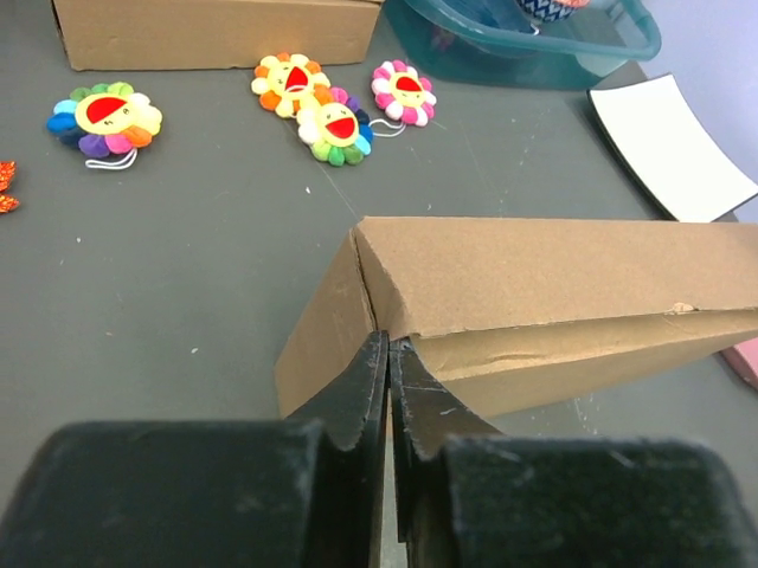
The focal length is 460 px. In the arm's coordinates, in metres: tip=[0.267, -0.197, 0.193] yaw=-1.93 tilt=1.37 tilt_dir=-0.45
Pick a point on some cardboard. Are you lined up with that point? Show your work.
Cardboard: pixel (109, 34)
Where the gripper would land if it went straight down: (387, 344)
Offset right in the image ≈ -0.167 m
Offset up in the image ≈ 0.271 m
Image right, in the arm's axes = (cos(yaw), sin(yaw)) = (cos(-1.93), sin(-1.93)) = (-0.352, -0.936)
Image up, in the arm's axes = (-sin(yaw), cos(yaw)) = (0.936, -0.352)
Move = offset right * image right + offset up * image up = -0.167 * (-0.352, -0.936) + 0.271 * (0.936, -0.352) = (0.312, 0.061) m
Goal = tip + move = (0.267, -0.197) + (0.312, 0.061) = (0.579, -0.136) m
Distance to move = sqrt(0.312^2 + 0.061^2) = 0.318 m
Lined up (within 0.02 m)? 0.318 >= 0.02, so no
